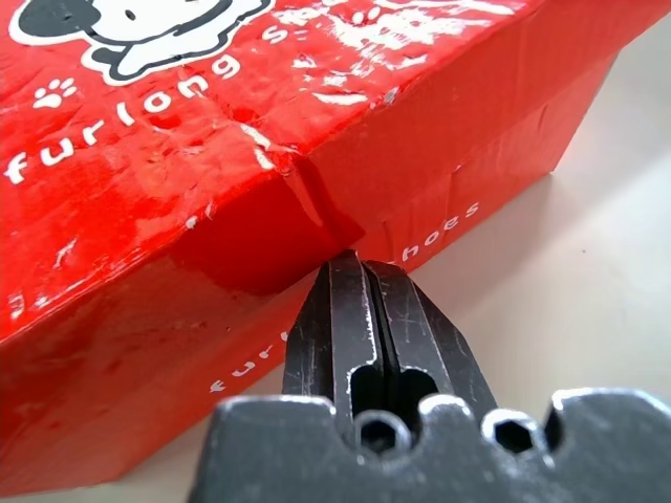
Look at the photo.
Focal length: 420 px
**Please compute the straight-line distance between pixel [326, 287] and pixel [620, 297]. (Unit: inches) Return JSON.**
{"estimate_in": 4.4}

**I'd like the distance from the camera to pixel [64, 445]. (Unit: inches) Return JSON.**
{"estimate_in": 3.5}

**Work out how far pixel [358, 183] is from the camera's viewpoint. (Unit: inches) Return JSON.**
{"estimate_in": 3.2}

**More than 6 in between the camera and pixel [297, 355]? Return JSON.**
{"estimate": false}

